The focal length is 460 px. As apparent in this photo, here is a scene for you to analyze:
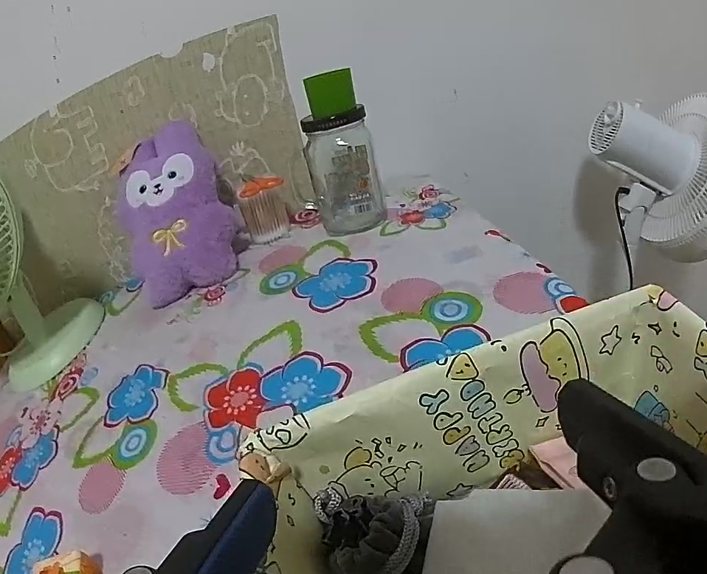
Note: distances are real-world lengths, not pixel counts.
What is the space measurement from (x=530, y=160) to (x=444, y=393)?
0.637m

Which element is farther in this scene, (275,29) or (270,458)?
(275,29)

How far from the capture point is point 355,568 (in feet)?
0.474

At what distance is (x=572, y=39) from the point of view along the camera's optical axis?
60.2 cm

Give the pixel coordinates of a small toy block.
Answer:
[67, 568]

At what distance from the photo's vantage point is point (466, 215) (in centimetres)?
51.0

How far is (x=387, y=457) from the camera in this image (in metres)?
0.175

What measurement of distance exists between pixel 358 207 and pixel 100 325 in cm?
36.6

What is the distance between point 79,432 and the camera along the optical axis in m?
0.361

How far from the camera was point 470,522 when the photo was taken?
13.7 centimetres

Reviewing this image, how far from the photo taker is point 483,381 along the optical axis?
172 millimetres

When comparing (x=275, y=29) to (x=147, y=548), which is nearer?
(x=147, y=548)

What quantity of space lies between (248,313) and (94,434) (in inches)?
7.57

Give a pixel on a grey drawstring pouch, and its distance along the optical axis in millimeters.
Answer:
[373, 544], 147 millimeters

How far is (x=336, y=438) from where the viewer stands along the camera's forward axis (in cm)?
16.6

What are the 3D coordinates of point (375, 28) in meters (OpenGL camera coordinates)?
(0.011, 0.359, -0.557)

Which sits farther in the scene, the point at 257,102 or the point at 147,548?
the point at 257,102

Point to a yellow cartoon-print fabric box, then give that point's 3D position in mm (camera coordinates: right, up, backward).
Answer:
[503, 387], at (61, -41, -175)

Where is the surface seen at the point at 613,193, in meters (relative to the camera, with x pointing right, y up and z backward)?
(0.484, 0.197, -0.758)

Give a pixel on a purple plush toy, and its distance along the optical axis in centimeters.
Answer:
[175, 209], 49.6 centimeters

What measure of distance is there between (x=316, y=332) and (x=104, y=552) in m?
0.248

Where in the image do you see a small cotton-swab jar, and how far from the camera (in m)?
(265, 206), 0.562 m
